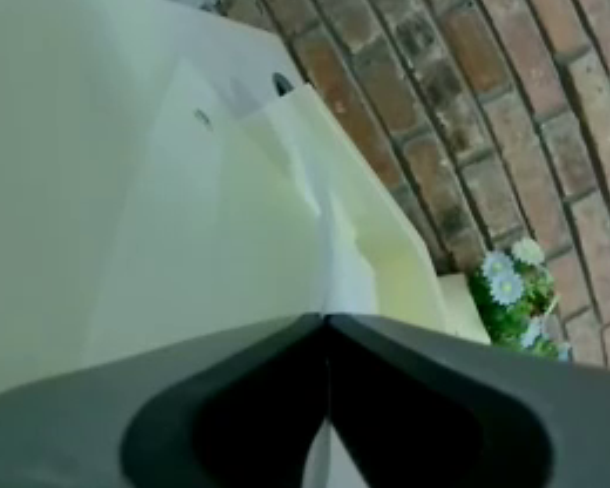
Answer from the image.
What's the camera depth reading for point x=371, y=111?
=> 40.2 centimeters
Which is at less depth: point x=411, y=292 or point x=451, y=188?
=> point x=411, y=292
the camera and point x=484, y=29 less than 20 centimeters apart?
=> no
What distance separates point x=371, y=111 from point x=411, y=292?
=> 22.4 centimeters
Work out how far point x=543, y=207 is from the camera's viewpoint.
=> 41.5 centimeters
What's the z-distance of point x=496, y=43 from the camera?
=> 33.5 centimeters
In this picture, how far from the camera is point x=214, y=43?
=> 22.3 centimeters
